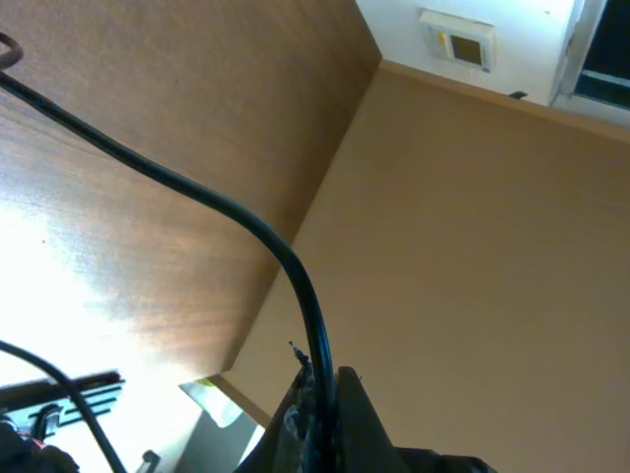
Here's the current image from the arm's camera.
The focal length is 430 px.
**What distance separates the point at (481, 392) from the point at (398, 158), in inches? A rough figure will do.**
The point at (481, 392) and the point at (398, 158) sit about 19 in from each other.

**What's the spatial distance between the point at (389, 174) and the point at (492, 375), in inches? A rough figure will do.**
The estimated distance from the point at (492, 375) to the point at (389, 174) is 18 in.

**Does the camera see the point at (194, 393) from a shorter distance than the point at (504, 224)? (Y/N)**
N

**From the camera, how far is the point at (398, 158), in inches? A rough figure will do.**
The camera is separated from the point at (398, 158) by 36 in.

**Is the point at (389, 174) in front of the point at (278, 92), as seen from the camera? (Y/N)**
N

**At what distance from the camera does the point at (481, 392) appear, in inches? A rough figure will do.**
From where the picture was taken, the point at (481, 392) is about 30 in away.

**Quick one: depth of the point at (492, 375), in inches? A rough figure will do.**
From the lens, the point at (492, 375) is about 30 in away.

